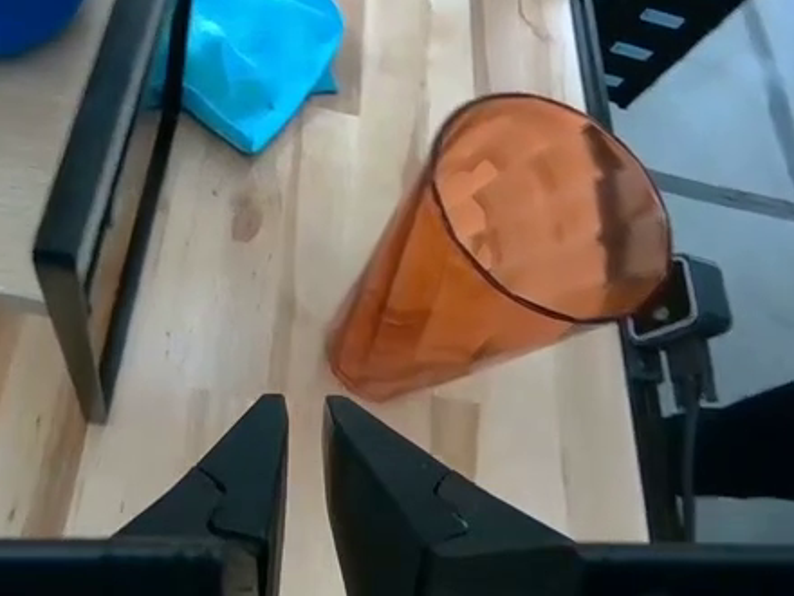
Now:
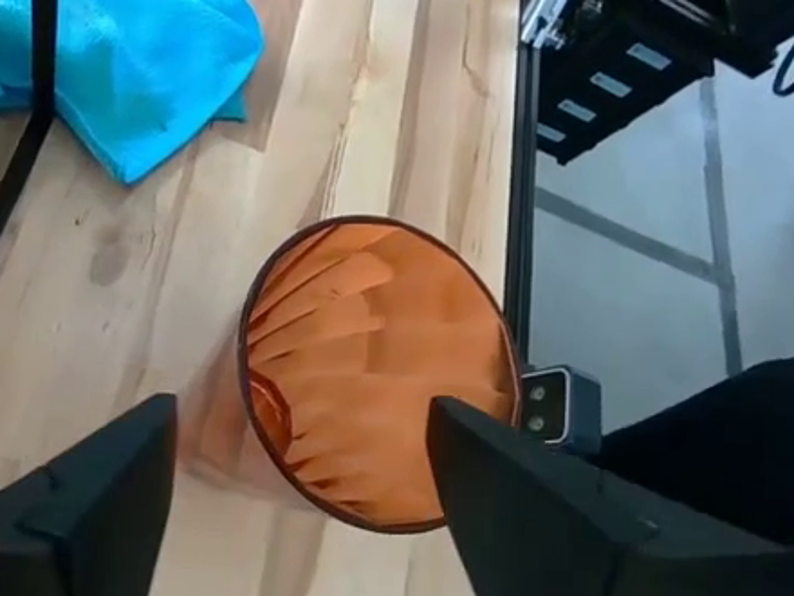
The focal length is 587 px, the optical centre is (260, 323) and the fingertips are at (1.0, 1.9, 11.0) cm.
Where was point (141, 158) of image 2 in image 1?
[259, 131]
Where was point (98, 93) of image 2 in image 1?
[216, 83]
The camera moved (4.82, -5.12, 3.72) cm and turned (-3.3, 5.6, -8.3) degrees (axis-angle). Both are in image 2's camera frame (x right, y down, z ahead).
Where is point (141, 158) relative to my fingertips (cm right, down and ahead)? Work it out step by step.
In image 1: (259, 131)
Lens distortion: small
Without the rotation = (259, 131) rotated by (3.3, -5.6, 8.3) degrees = (232, 90)
Parallax in x = 232 - 141 = 91 px
Pixels from centre = 232 - 260 = -28 px
Depth = (focal length * move right - pixels from centre * move ahead) / parallax = (587 * 4.82 - (-28) * 3.72) / 91 = (2829.34 - (-104.16)) / 91 = 2933.5 / 91 = 32.2 cm
Right of the camera = (x - centre x) * depth / focal length = (141 - 260) * 32.2 / 587 = -6.5 cm
Down from the camera = (y - centre y) * depth / focal length = (158 - 323) * 32.2 / 587 = -9.1 cm
From the fingertips = (right, down, depth) - fingertips = (-6.5, -9.1, 32.2) - (1.0, 1.9, 11.0) = (-7.5, -11.0, 21.2) cm
Would closing now pinch that exact spot? no
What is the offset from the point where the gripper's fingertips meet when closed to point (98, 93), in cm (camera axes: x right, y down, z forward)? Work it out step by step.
In image 1: (216, 83)
Lens distortion: small
Without the rotation = (216, 83) rotated by (3.3, -5.6, 8.3) degrees = (195, 32)
Parallax in x = 195 - 98 = 97 px
Pixels from centre = 195 - 260 = -65 px
Depth = (focal length * move right - pixels from centre * move ahead) / parallax = (587 * 4.82 - (-65) * 3.72) / 97 = (2829.34 - (-241.8)) / 97 = 3071.14 / 97 = 31.7 cm
Right of the camera = (x - centre x) * depth / focal length = (98 - 260) * 31.7 / 587 = -8.7 cm
Down from the camera = (y - centre y) * depth / focal length = (93 - 323) * 31.7 / 587 = -12.4 cm
From the fingertips = (right, down, depth) - fingertips = (-8.7, -12.4, 31.7) - (1.0, 1.9, 11.0) = (-9.7, -14.3, 20.7) cm
Would closing now pinch that exact spot? no
